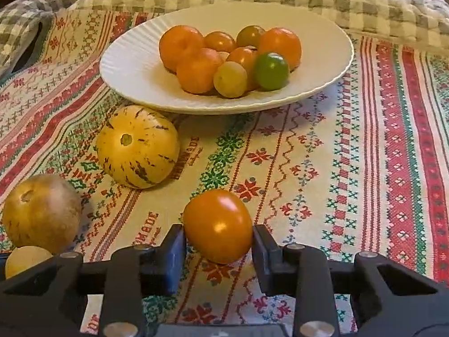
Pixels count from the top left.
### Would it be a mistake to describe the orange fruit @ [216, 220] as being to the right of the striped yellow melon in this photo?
no

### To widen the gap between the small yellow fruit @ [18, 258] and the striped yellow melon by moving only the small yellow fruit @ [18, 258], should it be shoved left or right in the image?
left

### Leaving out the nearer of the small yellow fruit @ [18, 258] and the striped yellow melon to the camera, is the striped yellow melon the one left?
yes

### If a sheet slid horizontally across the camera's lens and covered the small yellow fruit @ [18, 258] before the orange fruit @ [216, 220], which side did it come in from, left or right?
left

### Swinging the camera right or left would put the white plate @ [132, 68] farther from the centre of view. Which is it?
right

